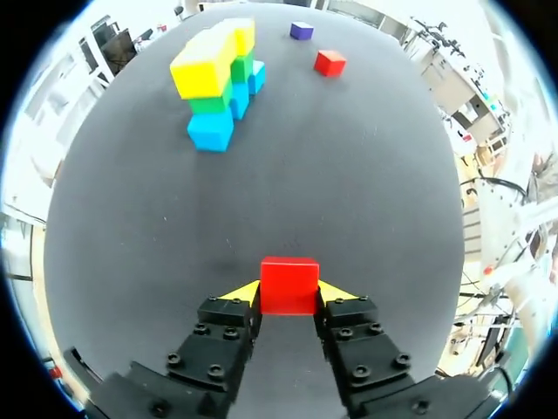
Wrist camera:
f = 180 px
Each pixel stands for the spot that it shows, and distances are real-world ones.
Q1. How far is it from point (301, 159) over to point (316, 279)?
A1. 11.1 centimeters

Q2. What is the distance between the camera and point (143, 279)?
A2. 12.1 centimeters

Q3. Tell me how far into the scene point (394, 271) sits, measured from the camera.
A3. 15.4 centimeters

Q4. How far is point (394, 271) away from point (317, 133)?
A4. 15.9 centimeters

